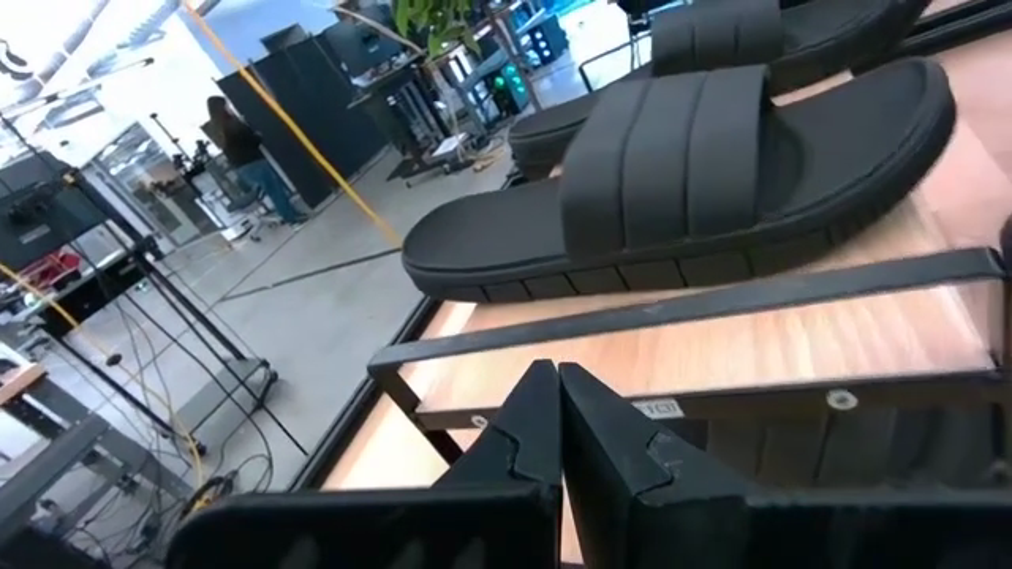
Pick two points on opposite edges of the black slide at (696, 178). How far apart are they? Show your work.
Physical size ≈ 25.1 cm
Edge pixels: (431, 212), (942, 148)
Apparent size = √((942 - 431)² + (212 - 148)²) = 515 px
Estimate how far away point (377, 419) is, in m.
0.505
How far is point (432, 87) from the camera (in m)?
4.205
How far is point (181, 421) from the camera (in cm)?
304.2
